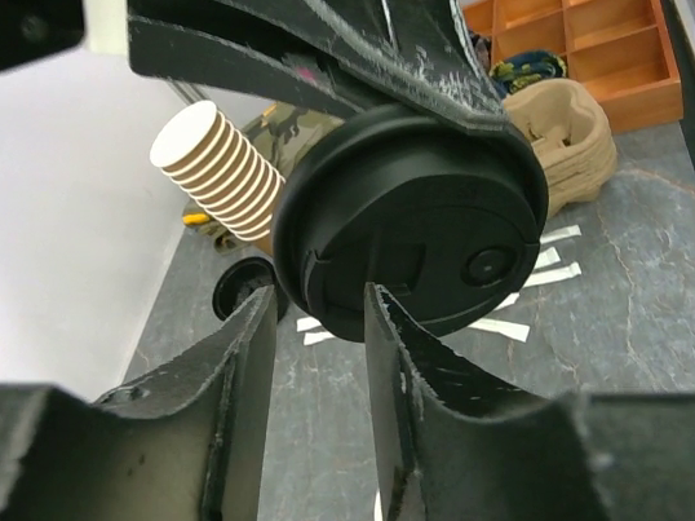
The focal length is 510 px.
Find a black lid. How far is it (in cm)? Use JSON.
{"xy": [415, 226], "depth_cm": 14.0}
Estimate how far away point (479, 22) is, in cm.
69.4
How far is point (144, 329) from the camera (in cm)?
75.8
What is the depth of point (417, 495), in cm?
6.8
